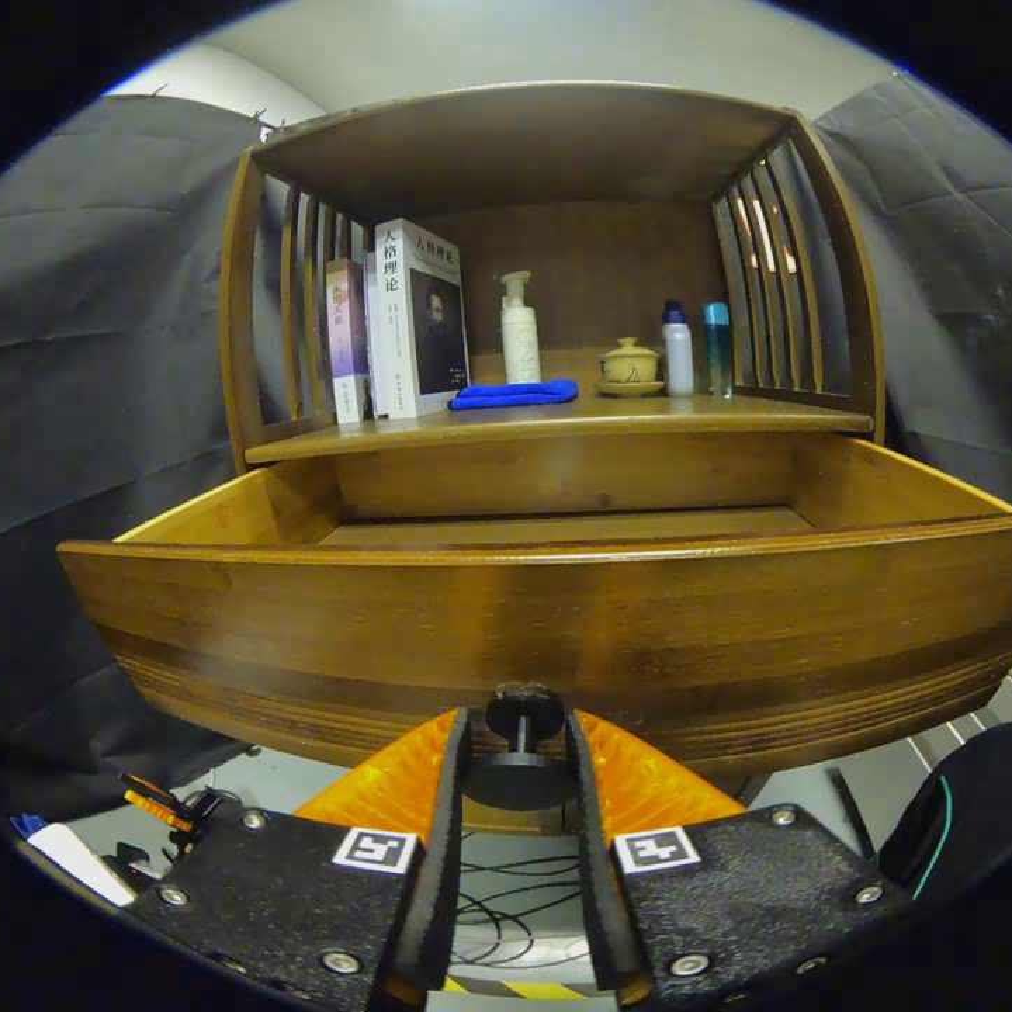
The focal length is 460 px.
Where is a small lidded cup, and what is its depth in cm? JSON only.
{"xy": [630, 366], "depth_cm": 49.5}
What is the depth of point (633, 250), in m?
0.543
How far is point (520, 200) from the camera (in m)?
0.511
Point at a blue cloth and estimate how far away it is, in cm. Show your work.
Location: (515, 395)
Edge pixels: (452, 399), (578, 390)
Apparent size = √((578 - 452)² + (399 - 390)²) = 126 px
Real size ≈ 14.4 cm
Distance from the camera = focal length × real size / apparent size = 460 × 14.4 / 126 = 52.6 cm
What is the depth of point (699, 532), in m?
0.380
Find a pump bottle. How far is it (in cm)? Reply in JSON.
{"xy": [520, 331], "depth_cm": 51.2}
